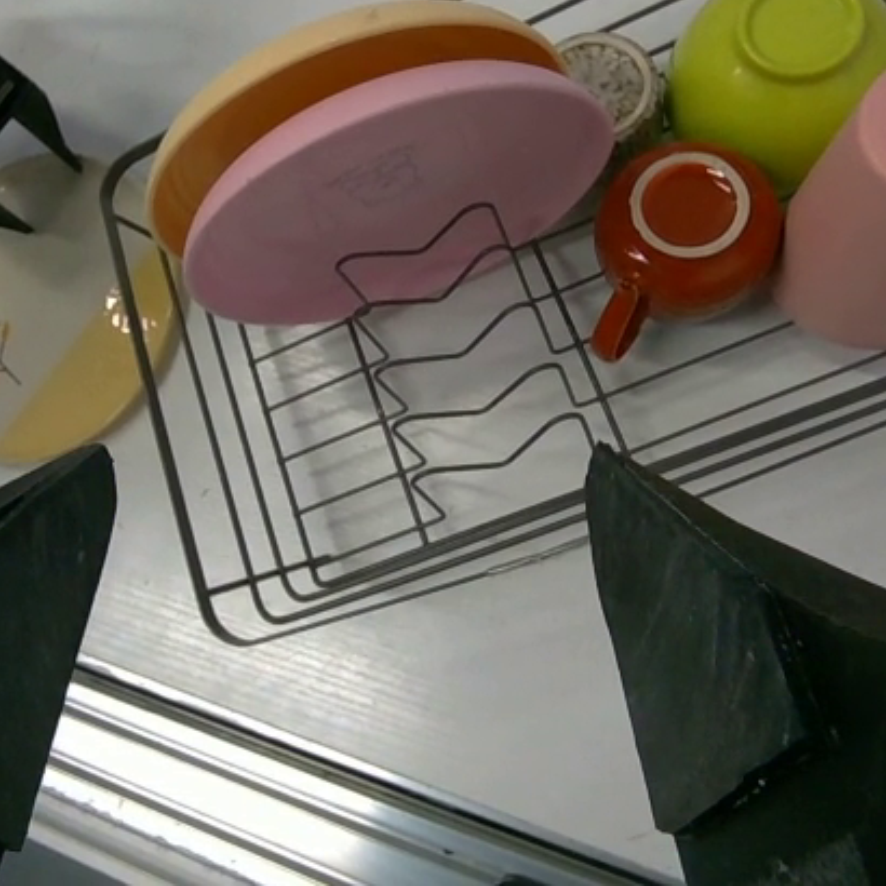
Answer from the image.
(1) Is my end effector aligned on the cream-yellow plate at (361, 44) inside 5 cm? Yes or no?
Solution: yes
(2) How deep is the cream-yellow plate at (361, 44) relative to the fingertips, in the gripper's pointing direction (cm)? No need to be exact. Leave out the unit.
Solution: 19
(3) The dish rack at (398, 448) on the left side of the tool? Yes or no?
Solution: no
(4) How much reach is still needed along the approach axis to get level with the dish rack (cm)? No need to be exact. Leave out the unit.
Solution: 18
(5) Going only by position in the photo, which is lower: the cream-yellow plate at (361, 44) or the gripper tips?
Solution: the gripper tips
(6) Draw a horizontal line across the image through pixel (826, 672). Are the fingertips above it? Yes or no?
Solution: yes
